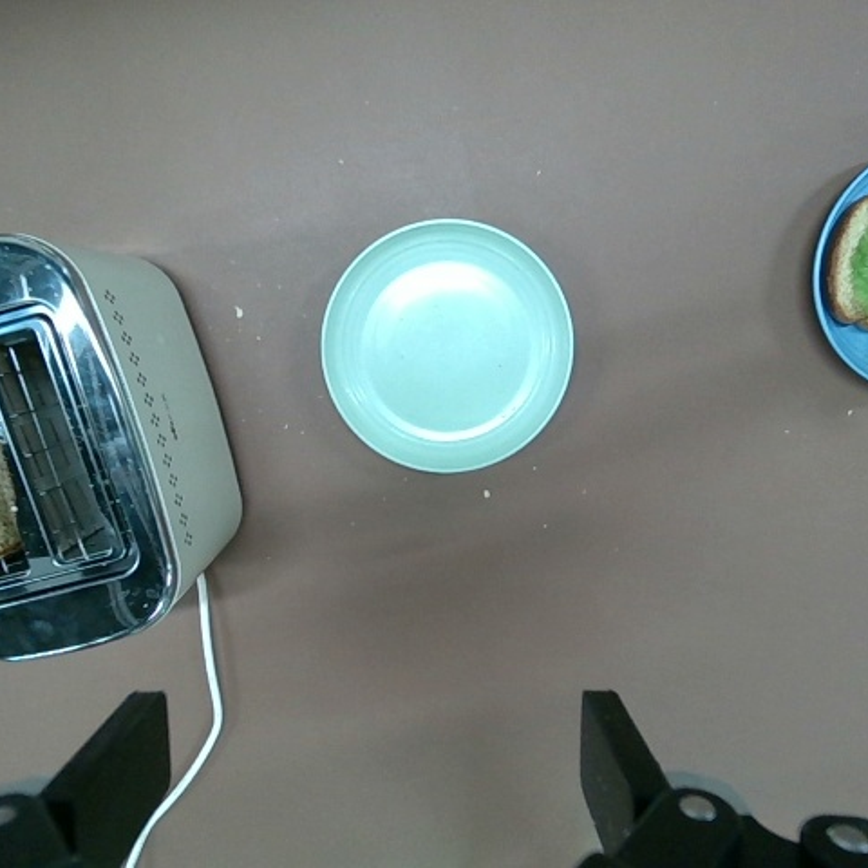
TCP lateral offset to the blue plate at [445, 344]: Right 3 centimetres.
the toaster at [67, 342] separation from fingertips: 32 centimetres.
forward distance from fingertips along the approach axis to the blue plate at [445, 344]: 41 centimetres.
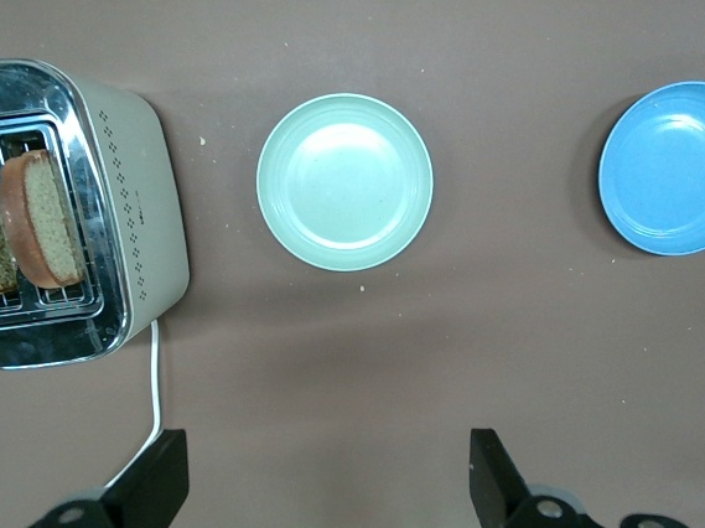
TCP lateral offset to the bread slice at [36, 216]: Left 22 centimetres.
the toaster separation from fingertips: 36 centimetres.
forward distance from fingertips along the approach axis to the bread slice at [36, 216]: 19 centimetres.
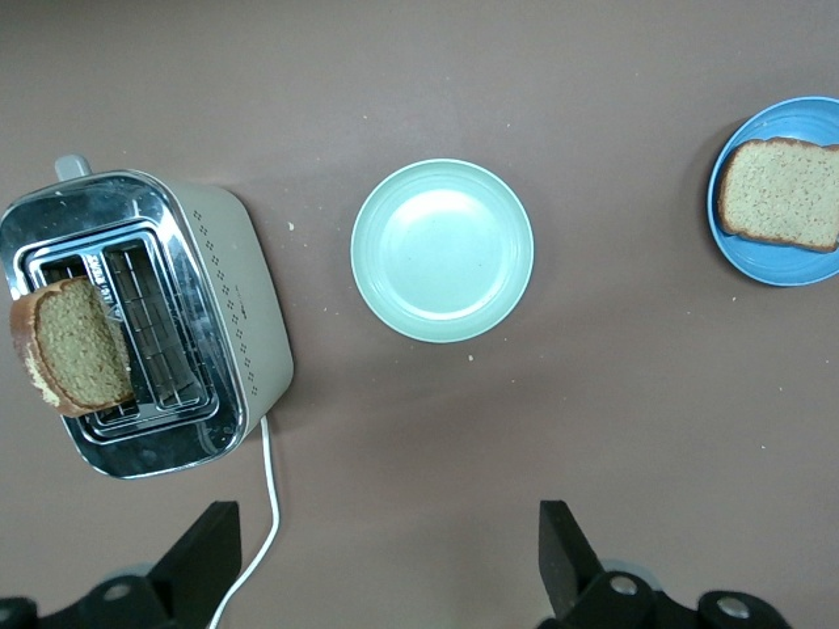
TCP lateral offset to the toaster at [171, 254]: Left 19 centimetres.
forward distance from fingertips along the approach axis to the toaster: 24 centimetres.
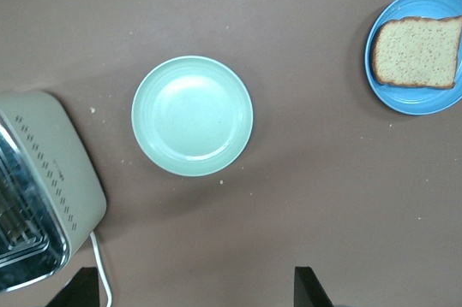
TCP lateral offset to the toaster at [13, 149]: Left 23 centimetres.
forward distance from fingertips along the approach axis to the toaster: 23 centimetres.
